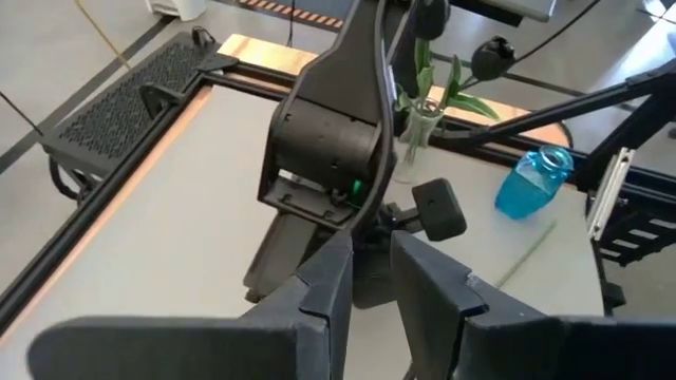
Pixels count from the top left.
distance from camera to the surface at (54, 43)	1.93 m
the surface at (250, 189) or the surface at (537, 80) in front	the surface at (250, 189)
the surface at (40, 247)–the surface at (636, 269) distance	2.44 m
